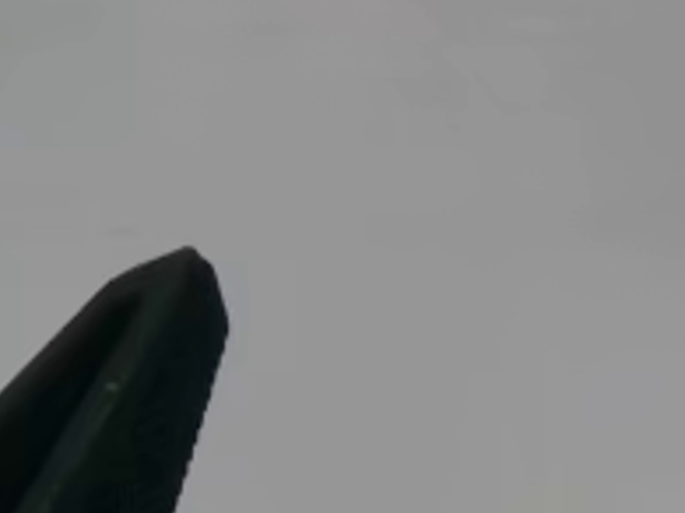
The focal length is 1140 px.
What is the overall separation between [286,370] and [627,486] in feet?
0.317

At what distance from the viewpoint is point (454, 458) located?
284 mm

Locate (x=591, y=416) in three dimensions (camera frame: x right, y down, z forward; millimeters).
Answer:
(65, 41, 290)

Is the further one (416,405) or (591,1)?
(591,1)

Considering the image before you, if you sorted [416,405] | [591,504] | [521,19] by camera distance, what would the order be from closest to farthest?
[591,504] → [416,405] → [521,19]

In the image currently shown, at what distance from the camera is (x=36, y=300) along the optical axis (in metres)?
0.343

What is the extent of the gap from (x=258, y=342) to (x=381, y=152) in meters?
0.095

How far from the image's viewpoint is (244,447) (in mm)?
293

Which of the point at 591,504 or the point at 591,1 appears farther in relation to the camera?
the point at 591,1

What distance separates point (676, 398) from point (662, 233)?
70 millimetres

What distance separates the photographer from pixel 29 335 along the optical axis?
0.331 meters

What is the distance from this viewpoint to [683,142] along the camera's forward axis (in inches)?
14.97

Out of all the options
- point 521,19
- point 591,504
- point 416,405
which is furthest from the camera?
point 521,19

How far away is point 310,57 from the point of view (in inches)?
17.17

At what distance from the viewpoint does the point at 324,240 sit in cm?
35.4

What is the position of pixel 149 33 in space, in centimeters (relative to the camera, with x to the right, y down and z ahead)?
(-6.9, -8.2, 45.5)

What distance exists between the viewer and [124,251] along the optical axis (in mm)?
357

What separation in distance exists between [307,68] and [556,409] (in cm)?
18.6

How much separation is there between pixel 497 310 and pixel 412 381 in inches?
1.41

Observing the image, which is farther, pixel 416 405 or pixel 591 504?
pixel 416 405

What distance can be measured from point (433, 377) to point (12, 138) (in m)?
0.178

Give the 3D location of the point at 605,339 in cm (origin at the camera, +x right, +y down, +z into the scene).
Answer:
(7.3, 2.3, 31.1)

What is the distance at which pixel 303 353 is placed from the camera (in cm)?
31.8
